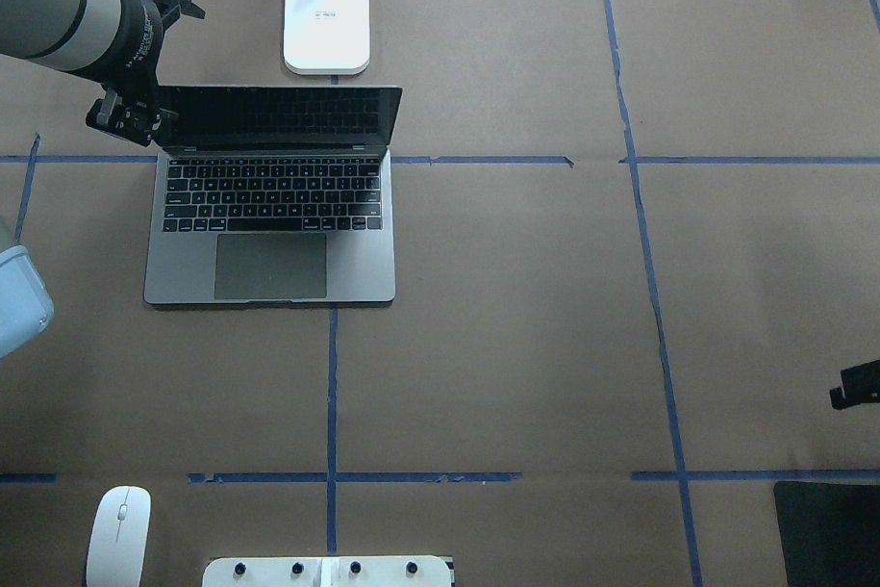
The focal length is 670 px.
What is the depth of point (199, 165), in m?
0.886
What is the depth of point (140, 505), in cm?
72.6
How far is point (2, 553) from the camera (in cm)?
72.6
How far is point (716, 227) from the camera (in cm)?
86.4
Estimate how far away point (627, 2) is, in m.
0.989
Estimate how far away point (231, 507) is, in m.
0.743
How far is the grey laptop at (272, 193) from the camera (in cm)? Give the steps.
Real size ≈ 31.0 cm
Endpoints: (152, 193), (391, 193)
Size in pixels = 391 − 152 = 239 px
Distance = focal length × real size ÷ size in pixels = 670 × 31.0 ÷ 239 = 86.9 cm
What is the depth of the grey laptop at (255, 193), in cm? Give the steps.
Real size ≈ 29.5 cm
Endpoints: (255, 84), (255, 302)
Size in pixels = 302 − 84 = 218 px
Distance = focal length × real size ÷ size in pixels = 670 × 29.5 ÷ 218 = 90.7 cm
